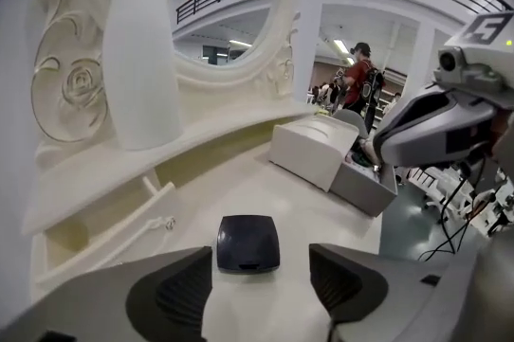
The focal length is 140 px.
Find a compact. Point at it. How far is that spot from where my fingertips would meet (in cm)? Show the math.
Where the fingertips would meet: pixel (264, 242), depth ≈ 11.0 cm
Compact: pixel (248, 242), depth ≈ 14.6 cm
Forward = object depth - fingertip depth = 14.6 - 11.0 = 3.6 cm
Right of the fingertips ≈ -1.5 cm
Down from the fingertips ≈ 1.7 cm
Straight-line distance = √(forward² + right² + down²) = √(3.6² + (-1.5)² + 1.7²) = 4.3 cm
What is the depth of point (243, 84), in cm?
32.6
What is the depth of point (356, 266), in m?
0.054
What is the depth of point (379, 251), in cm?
15.6
